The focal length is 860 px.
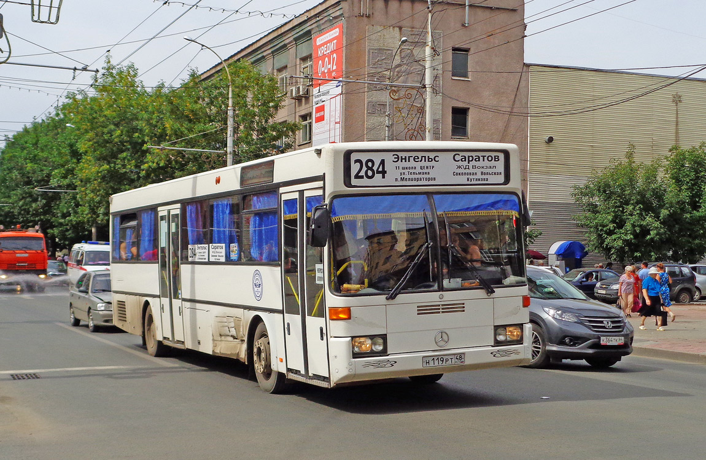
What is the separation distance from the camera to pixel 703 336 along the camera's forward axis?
1892 cm

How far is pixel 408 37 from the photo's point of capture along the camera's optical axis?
38469mm

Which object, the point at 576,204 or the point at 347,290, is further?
the point at 576,204

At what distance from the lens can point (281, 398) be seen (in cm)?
1003

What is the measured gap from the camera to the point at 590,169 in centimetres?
4275

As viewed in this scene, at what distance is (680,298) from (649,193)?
5686 mm

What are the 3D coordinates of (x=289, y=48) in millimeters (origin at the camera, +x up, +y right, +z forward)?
(8950, -3129, 42469)

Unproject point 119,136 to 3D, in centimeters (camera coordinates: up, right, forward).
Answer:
(469, -1167, 4309)

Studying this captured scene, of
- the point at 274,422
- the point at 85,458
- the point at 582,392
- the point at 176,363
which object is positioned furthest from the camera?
the point at 176,363

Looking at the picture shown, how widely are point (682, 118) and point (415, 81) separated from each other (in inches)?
610

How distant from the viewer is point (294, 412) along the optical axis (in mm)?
9008

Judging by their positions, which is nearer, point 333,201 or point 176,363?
point 333,201

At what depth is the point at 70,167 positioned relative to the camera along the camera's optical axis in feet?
190

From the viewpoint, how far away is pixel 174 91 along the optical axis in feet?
135

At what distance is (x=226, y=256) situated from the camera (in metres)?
11.6

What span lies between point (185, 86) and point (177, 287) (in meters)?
28.4

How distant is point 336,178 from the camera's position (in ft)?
29.0

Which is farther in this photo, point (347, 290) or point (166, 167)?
point (166, 167)

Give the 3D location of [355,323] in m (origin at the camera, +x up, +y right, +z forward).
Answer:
(-0.94, 0.02, 8.62)

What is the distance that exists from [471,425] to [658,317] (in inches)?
559

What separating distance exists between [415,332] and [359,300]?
2.34ft

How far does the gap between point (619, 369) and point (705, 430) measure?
18.6ft

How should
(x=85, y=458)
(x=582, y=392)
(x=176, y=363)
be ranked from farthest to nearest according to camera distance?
(x=176, y=363)
(x=582, y=392)
(x=85, y=458)
